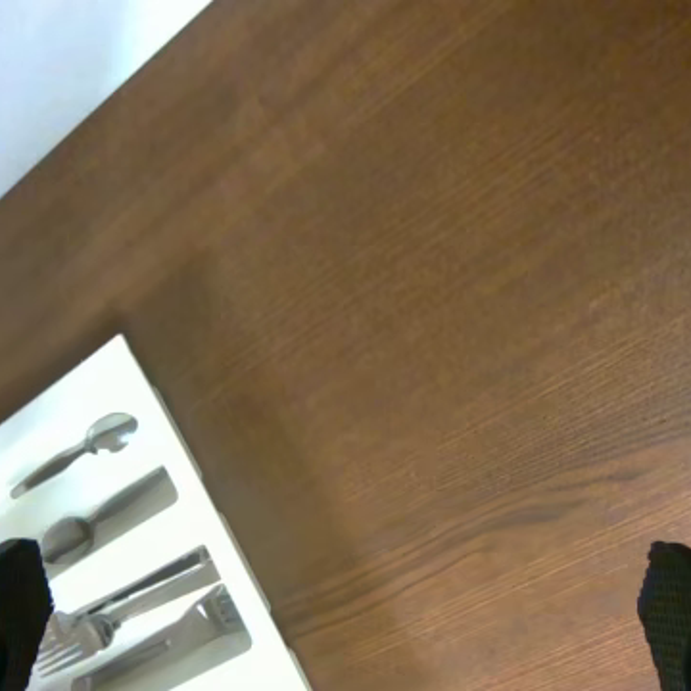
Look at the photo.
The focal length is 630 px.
### Tell me whether the jaws would still fall short of the spoon at x=106, y=438 once pushed 20cm along their axis. Return a boolean.
True

### I'm aiming for the spoon at x=106, y=438: left or right from here?
Left

